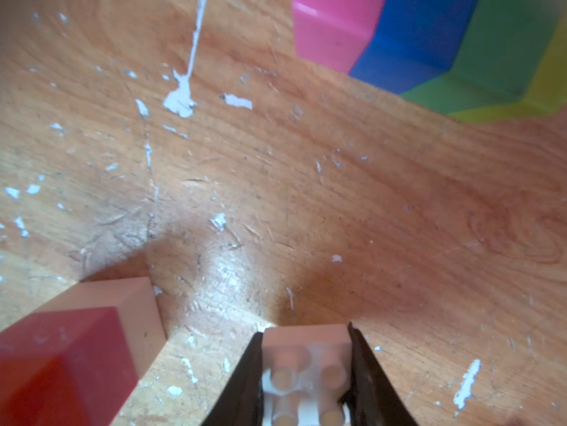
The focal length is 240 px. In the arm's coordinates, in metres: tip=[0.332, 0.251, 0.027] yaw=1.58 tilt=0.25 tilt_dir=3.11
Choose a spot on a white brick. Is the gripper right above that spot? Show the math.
White brick: pixel (305, 372)
Where the gripper would land: (308, 343)
Gap right in the picture ≈ -0.001 m
Gap up in the picture ≈ 0.001 m
Picture right, in the arm's axes = (cos(yaw), sin(yaw)) = (cos(1.58), sin(1.58)) = (-0.009, 1.000)
Picture up, in the arm's axes = (-sin(yaw), cos(yaw)) = (-1.000, -0.009)
Move = gap right * picture right + gap up * picture up = -0.001 * (-0.009, 1.000) + 0.001 * (-1.000, -0.009) = (-0.001, -0.001) m
New position = tip + move = (0.332, 0.251) + (-0.001, -0.001) = (0.331, 0.250) m
Distance to move = sqrt((-0.001)^2 + (-0.001)^2) = 0.001 m
Lined up (within 0.02 m)? 0.001 < 0.02, so yes
